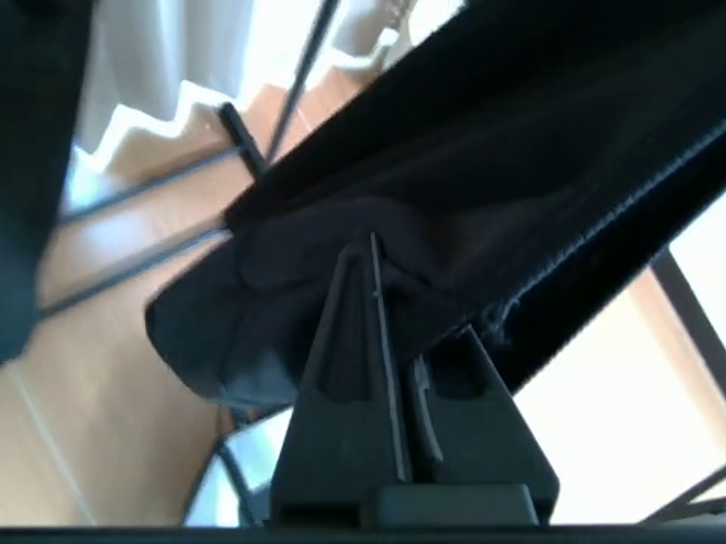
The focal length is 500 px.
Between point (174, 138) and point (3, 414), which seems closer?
point (3, 414)

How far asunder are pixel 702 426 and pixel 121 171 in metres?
1.759

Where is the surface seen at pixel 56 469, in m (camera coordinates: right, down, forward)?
(-0.609, 0.393, 0.955)

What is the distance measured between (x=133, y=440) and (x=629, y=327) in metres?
1.365

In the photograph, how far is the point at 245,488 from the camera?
2.744 ft

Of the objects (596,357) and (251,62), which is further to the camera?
(596,357)

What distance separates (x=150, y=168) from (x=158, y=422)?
573 mm

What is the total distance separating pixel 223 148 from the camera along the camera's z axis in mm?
1202

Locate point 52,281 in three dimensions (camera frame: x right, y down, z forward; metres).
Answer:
(-0.657, 0.021, 1.020)

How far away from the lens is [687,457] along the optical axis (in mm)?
1461

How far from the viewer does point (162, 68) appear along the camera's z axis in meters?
0.928

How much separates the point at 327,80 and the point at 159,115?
0.464 m

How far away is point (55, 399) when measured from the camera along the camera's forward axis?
0.980 meters

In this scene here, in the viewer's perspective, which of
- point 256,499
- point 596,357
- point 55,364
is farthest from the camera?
point 596,357

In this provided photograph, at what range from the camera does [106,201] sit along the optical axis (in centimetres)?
107.9

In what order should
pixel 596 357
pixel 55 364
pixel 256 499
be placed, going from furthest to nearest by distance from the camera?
pixel 596 357 > pixel 55 364 > pixel 256 499

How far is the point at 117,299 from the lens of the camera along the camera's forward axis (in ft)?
3.473

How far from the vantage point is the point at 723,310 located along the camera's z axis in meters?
1.471

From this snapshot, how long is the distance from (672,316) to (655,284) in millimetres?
109

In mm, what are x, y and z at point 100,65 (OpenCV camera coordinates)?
(-480, -378, 885)

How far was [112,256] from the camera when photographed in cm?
106.8

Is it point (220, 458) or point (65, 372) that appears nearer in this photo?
point (220, 458)

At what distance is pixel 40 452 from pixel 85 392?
0.448 feet
